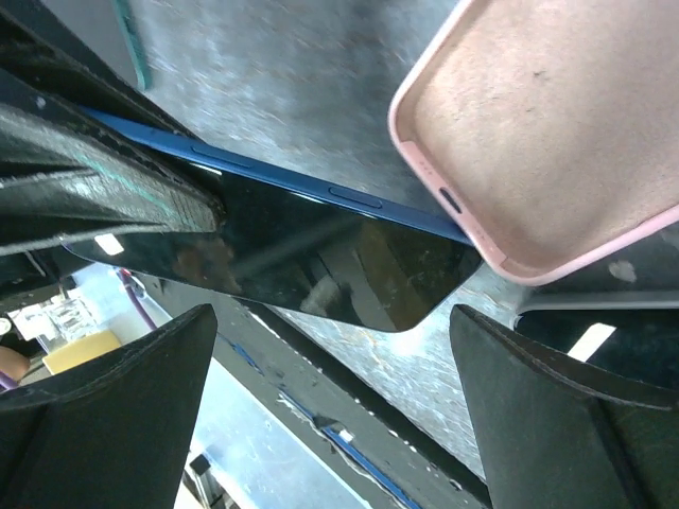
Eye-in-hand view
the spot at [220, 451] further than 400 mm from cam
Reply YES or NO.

YES

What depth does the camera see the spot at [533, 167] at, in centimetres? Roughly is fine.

I'd say 12 cm.

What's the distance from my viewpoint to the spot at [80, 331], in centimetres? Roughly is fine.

Roughly 75 cm.

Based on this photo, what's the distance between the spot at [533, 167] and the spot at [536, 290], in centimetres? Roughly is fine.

My estimate is 5 cm.

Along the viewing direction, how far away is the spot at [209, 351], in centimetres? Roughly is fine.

Maybe 14 cm.

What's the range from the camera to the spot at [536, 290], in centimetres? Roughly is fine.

15 cm or so.

